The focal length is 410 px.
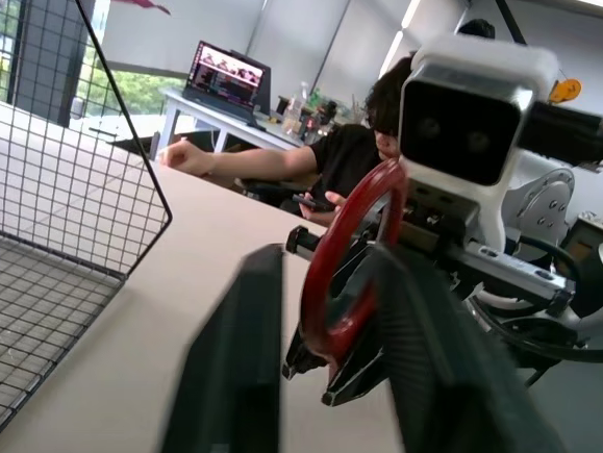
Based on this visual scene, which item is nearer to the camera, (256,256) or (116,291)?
(256,256)

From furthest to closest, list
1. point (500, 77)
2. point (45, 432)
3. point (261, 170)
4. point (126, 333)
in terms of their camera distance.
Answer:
point (261, 170), point (126, 333), point (45, 432), point (500, 77)

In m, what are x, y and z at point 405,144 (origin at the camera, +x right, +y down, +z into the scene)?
(0.041, -0.032, 0.164)

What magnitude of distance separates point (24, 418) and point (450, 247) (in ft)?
0.741

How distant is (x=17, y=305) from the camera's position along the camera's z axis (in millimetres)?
273

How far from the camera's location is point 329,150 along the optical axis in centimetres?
109.3

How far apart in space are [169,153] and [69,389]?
2.319ft

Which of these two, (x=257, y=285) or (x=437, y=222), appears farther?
(x=437, y=222)

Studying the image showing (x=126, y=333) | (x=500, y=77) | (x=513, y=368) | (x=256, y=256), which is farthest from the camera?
(x=126, y=333)

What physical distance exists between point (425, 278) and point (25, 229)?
0.376 m

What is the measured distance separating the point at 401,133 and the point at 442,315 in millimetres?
106

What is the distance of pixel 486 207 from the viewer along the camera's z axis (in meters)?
0.168

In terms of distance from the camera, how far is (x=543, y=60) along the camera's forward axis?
13.1 cm

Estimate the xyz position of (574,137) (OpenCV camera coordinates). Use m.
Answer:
(0.085, -0.028, 0.131)

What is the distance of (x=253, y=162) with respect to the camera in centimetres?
104.3

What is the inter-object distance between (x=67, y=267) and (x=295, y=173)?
0.809 m

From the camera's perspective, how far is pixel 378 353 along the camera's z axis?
5.28 inches

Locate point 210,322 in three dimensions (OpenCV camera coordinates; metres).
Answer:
(-0.016, 0.017, 0.072)

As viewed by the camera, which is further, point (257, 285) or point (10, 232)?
point (10, 232)

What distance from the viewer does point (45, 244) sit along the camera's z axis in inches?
13.58

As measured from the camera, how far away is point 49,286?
30.3 centimetres

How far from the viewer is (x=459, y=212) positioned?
162 millimetres

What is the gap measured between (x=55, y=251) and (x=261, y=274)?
324 mm
